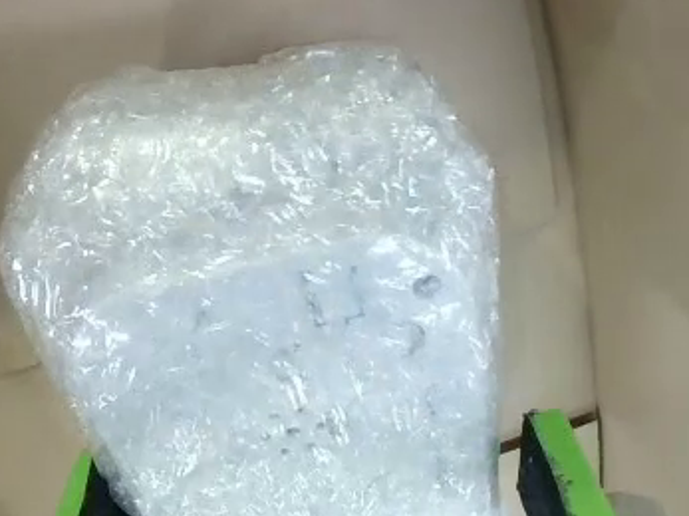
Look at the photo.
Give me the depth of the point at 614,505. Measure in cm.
10.5 centimetres
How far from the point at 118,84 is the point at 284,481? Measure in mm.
76 millimetres
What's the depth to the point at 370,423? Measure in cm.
12.3 centimetres
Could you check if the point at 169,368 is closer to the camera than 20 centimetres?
yes
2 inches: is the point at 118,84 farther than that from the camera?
yes
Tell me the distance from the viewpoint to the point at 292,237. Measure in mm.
108 millimetres
